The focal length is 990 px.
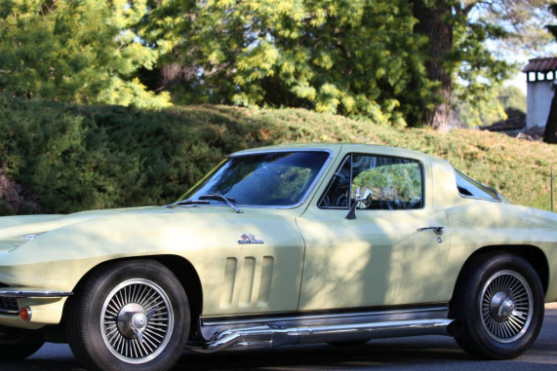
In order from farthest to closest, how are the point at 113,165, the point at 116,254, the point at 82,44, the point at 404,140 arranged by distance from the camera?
the point at 82,44, the point at 404,140, the point at 113,165, the point at 116,254

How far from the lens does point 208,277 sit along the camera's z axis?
22.1ft

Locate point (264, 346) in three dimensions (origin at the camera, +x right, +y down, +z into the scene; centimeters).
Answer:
(-10, 112, 690)

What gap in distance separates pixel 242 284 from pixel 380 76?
16.9 metres

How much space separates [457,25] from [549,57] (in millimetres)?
29002

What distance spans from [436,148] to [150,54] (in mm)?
7470

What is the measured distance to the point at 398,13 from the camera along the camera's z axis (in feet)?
78.7

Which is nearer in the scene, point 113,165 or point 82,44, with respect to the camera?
point 113,165

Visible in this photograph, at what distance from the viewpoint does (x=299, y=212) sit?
7.43 metres

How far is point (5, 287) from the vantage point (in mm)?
6188

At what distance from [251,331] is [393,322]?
1340mm

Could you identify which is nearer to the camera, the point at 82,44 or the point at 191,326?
the point at 191,326

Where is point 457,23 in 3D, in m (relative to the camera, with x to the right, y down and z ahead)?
(4.64, -4.22, 26.04)

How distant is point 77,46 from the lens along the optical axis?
2031 centimetres

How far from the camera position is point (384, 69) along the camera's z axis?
22956 mm

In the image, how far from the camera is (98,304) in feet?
20.7

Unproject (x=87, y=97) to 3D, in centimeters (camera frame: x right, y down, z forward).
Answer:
(-389, -179, 1998)

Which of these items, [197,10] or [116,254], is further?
[197,10]

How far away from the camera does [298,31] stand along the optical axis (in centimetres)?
2294

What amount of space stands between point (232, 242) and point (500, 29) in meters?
21.9

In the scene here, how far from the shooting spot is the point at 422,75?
23531mm

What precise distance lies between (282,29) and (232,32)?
1.51 meters

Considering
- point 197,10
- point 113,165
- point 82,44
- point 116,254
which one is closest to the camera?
point 116,254
